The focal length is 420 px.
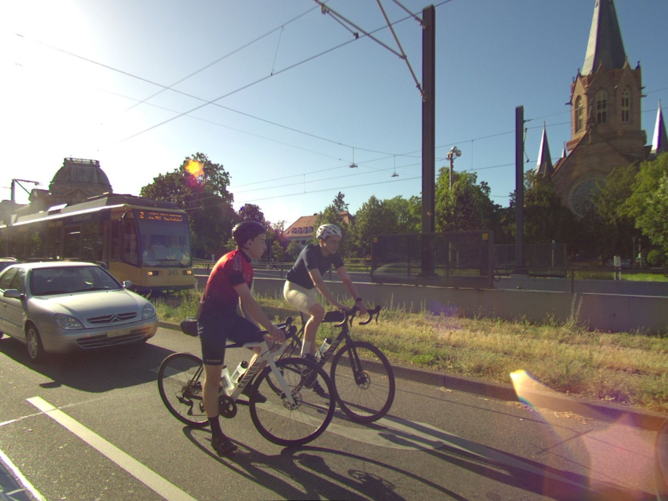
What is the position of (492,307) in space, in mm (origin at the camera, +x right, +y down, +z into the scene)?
(3356, 1176, 9078)

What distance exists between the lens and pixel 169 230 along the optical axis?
1411 centimetres

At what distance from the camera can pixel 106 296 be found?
6471 mm

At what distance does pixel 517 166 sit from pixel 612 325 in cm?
992

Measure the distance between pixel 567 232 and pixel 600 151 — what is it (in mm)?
27843

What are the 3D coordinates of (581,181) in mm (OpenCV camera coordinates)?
(46104, -12532, 80677)

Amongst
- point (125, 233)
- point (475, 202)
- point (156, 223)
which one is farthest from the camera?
point (475, 202)

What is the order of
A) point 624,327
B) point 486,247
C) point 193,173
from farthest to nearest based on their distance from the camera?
1. point 193,173
2. point 486,247
3. point 624,327

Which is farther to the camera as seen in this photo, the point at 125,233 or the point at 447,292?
the point at 125,233

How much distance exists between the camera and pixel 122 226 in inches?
503

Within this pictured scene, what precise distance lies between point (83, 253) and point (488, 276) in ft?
42.9

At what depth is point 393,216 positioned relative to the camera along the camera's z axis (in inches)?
3130

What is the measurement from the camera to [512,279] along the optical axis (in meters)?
16.5

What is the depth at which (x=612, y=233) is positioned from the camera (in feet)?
191

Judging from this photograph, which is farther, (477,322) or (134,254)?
(134,254)

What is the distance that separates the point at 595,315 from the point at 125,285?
28.4 ft

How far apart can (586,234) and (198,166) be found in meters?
61.1

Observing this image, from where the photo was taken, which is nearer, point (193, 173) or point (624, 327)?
point (624, 327)

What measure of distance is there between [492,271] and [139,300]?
22.7 feet

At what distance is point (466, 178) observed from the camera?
73202mm

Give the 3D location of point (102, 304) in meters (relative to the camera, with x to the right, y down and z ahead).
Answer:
(-3.43, 0.78, 5.98)

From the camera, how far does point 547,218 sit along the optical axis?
61803 mm

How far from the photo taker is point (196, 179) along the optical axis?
2732 inches
